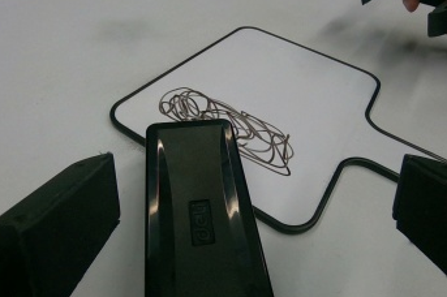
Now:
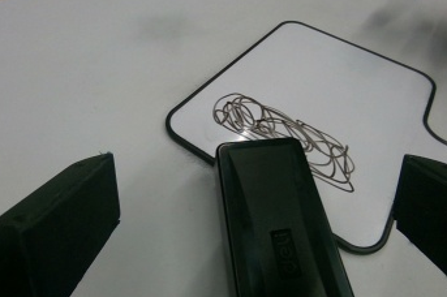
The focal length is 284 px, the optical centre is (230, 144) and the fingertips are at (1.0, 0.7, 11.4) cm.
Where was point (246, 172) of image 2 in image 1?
[173, 149]
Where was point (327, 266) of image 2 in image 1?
[242, 234]
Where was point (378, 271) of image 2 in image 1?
[307, 249]
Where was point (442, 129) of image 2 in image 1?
[383, 121]
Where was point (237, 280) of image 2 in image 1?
[148, 245]
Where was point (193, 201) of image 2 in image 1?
[128, 184]
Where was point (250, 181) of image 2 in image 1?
[175, 157]
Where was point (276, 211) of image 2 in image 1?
[197, 184]
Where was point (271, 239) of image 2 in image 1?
[188, 208]
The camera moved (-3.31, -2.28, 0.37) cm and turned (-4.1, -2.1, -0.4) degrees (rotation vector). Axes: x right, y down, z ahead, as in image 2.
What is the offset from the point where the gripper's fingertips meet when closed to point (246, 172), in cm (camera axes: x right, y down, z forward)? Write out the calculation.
Same point in image 1: (173, 149)
Lens distortion: small
Corrected for the turn = (173, 149) rotated by (4.1, 2.1, 0.4) degrees = (184, 128)
Shift in x = 184 - 246 = -62 px
Pixels from centre = 184 - 230 = -46 px
Depth = (focal length · move right - pixels from centre · move ahead) / shift = (284 · (-3.31) - (-46) · 0.37) / (-62) = (-940.04 - (-17.02)) / (-62) = -923.02 / (-62) = 14.9 cm
Right of the camera = (x - centre x) · depth / focal length = (246 - 230) · 14.9 / 284 = 0.8 cm
Down from the camera = (y - centre y) · depth / focal length = (172 - 144) · 14.9 / 284 = 1.5 cm
From the fingertips = (right, down, depth) - fingertips = (0.8, 1.5, 14.9) - (1.0, 0.7, 11.4) = (-0.2, 0.8, 3.5) cm
Between the fingers? no
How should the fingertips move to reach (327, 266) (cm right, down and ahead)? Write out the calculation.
Same point in image 1: (242, 234)
Lens distortion: small
Corrected for the turn = (242, 234) rotated by (4.1, 2.1, 0.4) degrees = (252, 212)
Shift in x = 252 - 327 = -75 px
Pixels from centre = 252 - 230 = 22 px
Depth = (focal length · move right - pixels from centre · move ahead) / shift = (284 · (-3.31) - 22 · 0.37) / (-75) = (-940.04 - 8.14) / (-75) = -948.18 / (-75) = 12.6 cm
Right of the camera = (x - centre x) · depth / focal length = (327 - 230) · 12.6 / 284 = 4.3 cm
Down from the camera = (y - centre y) · depth / focal length = (266 - 144) · 12.6 / 284 = 5.4 cm
From the fingertips = (right, down, depth) - fingertips = (4.3, 5.4, 12.6) - (1.0, 0.7, 11.4) = (3.3, 4.7, 1.2) cm
Between the fingers? no
